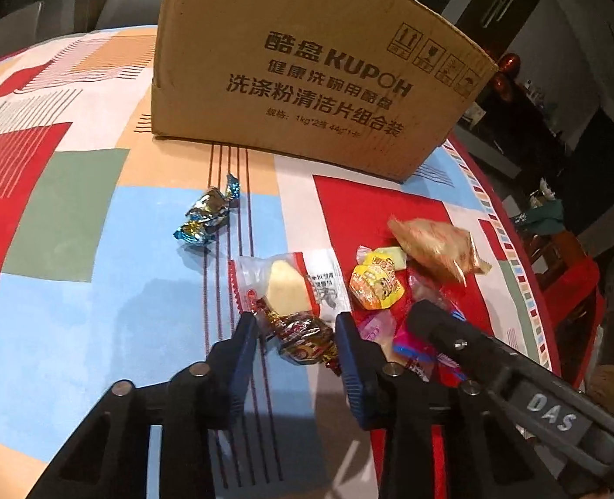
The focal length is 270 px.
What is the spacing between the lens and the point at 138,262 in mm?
121

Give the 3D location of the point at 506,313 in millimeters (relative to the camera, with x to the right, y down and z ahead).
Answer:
(210, 66, 219)

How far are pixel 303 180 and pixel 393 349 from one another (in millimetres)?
133

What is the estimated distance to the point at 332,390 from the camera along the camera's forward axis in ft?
0.410

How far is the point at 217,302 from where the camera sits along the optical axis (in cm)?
12.8

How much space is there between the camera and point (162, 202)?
0.473 ft

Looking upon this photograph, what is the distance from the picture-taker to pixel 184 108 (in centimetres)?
15.0

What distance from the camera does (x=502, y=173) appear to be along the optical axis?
2583mm

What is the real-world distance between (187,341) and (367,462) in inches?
4.49

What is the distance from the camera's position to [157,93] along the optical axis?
0.440ft

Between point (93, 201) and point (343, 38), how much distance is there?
18.1 centimetres

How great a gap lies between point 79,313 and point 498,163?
3425mm

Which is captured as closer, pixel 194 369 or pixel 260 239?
pixel 194 369

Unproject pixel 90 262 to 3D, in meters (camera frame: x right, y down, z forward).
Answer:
(-0.115, 0.007, 0.109)

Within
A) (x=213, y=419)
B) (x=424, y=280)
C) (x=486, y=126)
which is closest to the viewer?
(x=213, y=419)

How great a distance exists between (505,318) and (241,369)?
263mm

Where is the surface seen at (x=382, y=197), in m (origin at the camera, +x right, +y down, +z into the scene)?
(0.066, -0.046, 0.225)

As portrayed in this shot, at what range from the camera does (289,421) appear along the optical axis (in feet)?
0.359

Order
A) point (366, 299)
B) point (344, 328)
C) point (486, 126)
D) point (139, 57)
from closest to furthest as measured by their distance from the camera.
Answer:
point (344, 328)
point (366, 299)
point (139, 57)
point (486, 126)

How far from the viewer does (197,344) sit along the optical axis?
0.113m

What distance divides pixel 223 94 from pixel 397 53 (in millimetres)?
116

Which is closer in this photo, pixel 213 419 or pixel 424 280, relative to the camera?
pixel 213 419
